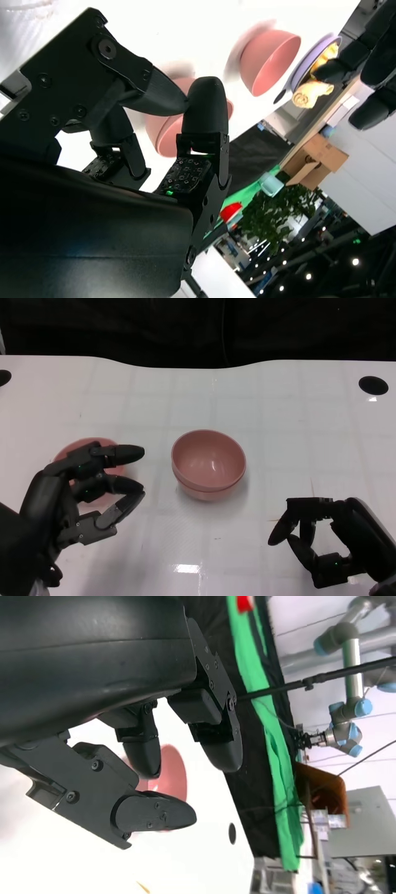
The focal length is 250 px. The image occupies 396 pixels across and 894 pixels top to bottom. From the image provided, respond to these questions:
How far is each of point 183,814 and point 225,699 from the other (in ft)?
0.210

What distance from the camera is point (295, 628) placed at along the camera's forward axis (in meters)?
1.561

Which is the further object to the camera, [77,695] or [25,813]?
[25,813]

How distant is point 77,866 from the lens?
26.9 cm

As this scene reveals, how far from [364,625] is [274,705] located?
0.849 m

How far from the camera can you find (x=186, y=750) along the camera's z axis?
53.5cm

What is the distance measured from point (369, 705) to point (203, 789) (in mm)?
853

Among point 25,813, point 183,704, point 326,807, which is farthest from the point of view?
point 326,807

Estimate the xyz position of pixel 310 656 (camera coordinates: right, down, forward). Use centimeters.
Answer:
(70.2, -56.9, 156.0)

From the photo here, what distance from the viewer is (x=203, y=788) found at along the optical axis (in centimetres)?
57.6

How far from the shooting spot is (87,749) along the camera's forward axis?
89 mm

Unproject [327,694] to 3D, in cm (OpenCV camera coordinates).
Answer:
(82.6, -33.0, 159.4)

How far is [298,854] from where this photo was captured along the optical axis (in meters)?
0.968

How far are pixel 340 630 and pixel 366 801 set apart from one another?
2.919 ft

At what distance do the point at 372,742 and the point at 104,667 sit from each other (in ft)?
6.685

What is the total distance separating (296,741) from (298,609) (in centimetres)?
89.9

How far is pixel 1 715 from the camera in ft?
0.166

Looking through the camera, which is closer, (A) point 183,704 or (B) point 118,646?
(B) point 118,646

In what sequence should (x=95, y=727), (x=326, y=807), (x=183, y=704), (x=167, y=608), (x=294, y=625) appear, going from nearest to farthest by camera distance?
(x=167, y=608)
(x=183, y=704)
(x=95, y=727)
(x=326, y=807)
(x=294, y=625)

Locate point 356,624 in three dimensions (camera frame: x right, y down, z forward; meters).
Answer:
(0.854, -0.662, 1.334)

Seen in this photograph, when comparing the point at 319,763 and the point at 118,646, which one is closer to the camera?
the point at 118,646

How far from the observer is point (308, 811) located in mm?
901

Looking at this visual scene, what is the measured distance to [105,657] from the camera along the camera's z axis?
0.205 feet
